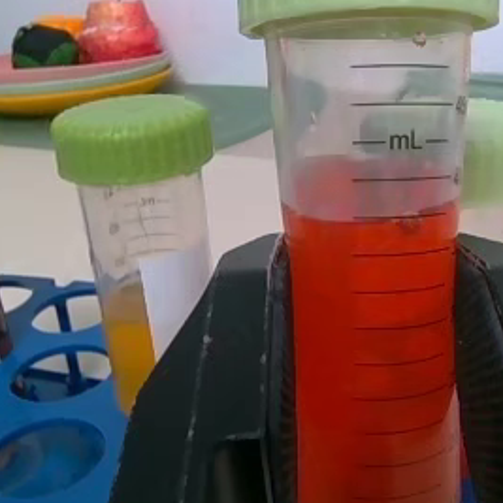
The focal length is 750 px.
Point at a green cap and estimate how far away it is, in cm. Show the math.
Position in the image: (119, 138)
Endpoints: (55, 149), (210, 130)
Apparent span = √((210 − 55)² + (149 − 130)²) = 156 px
True span ≈ 3.2 cm
Distance = focal length × true span ÷ apparent span = 750 × 3.2 ÷ 156 = 15.4 cm
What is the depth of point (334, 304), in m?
0.094
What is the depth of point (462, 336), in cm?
9.4
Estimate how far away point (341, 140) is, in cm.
8.7
